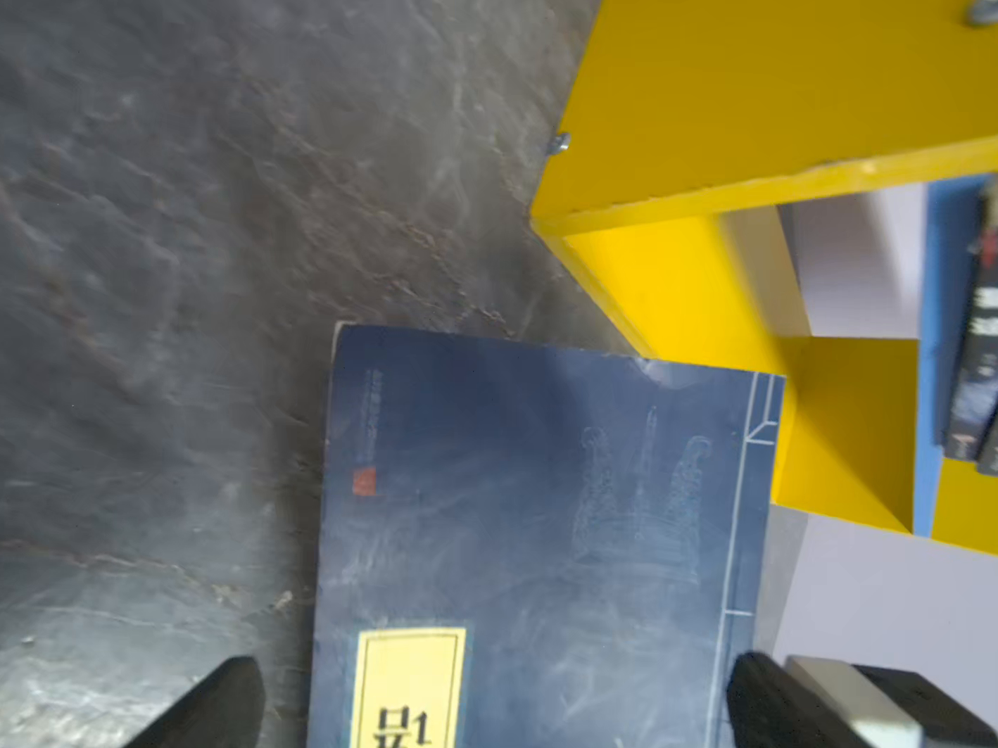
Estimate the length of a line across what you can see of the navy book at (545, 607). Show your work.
Actual size ≈ 12.9 cm
Opposite edges: (318, 582), (752, 630)
Size in pixels = √((752 − 318)² + (630 − 582)²) = 437 px
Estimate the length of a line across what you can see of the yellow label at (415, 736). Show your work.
Actual size ≈ 3.0 cm
Opposite edges: (351, 731), (455, 740)
Size in pixels = √((455 − 351)² + (740 − 731)²) = 104 px
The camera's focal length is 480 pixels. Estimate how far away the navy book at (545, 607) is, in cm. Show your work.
Depth = focal length × actual size / size in pixels = 480 × 12.9 / 437 = 14.2 cm
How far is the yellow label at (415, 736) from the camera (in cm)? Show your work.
Depth = focal length × actual size / size in pixels = 480 × 3.0 / 104 = 13.8 cm
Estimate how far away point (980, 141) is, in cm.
11.1
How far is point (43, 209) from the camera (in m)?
0.100
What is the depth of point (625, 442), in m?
0.136
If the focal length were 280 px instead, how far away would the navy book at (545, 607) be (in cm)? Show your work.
Depth = focal length × actual size / size in pixels = 280 × 12.9 / 437 = 8.3 cm
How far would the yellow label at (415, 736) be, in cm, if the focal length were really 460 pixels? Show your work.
Depth = focal length × actual size / size in pixels = 460 × 3.0 / 104 = 13.3 cm
